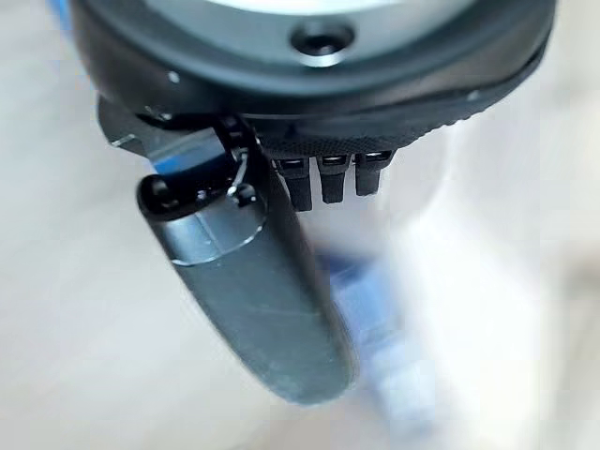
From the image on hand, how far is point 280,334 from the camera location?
0.261ft

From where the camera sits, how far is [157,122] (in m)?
0.060

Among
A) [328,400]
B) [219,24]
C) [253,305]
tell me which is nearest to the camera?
[219,24]

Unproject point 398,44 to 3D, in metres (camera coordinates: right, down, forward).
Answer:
(0.019, -0.036, 0.053)

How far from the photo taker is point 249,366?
0.283 ft

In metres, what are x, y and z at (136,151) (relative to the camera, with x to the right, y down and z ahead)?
(-0.037, -0.019, 0.065)

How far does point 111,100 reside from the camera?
0.199ft

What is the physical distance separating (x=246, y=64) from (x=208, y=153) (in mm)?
19

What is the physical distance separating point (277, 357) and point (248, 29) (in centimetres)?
8.1

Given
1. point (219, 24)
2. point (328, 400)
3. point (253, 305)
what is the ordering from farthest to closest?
point (328, 400) > point (253, 305) > point (219, 24)

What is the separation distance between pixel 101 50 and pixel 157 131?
16 millimetres

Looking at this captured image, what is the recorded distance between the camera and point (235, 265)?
65 millimetres

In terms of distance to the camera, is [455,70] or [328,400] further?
[328,400]

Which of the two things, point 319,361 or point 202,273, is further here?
point 319,361

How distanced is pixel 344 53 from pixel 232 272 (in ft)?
0.166

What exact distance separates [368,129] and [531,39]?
1.44 inches

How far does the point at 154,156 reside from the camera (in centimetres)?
6.1

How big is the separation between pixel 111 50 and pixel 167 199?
0.029 m

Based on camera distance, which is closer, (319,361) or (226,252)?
(226,252)

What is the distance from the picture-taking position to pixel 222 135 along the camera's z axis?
0.196 ft

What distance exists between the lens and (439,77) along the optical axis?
5.6cm

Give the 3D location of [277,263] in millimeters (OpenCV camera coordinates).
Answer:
(-5, 7, 69)

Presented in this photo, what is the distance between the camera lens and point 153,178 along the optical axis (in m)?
0.064
